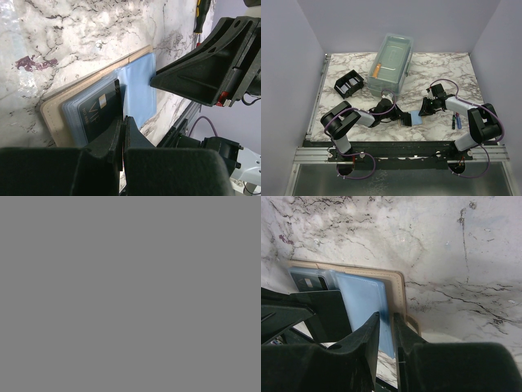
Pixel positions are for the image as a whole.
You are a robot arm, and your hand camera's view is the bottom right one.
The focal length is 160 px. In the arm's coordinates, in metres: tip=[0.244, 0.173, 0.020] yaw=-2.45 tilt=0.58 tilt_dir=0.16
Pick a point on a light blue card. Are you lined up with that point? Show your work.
Light blue card: pixel (360, 298)
Where the gripper would land: (386, 316)
Offset right in the picture ≈ -0.029 m
Offset up in the picture ≈ 0.010 m
Picture right, in the arm's axes = (cos(yaw), sin(yaw)) = (cos(-2.45), sin(-2.45)) = (-0.770, -0.638)
Picture up, in the arm's axes = (-sin(yaw), cos(yaw)) = (0.638, -0.770)
Move = offset right × picture right + offset up × picture up = -0.029 × (-0.770, -0.638) + 0.010 × (0.638, -0.770) = (0.029, 0.011) m
Target = tip + move = (0.244, 0.173) + (0.029, 0.011) = (0.273, 0.184) m
Distance to move = √(0.029² + 0.011²) = 0.031 m
Lined up (within 0.02 m)? 0.031 ≥ 0.02, so no
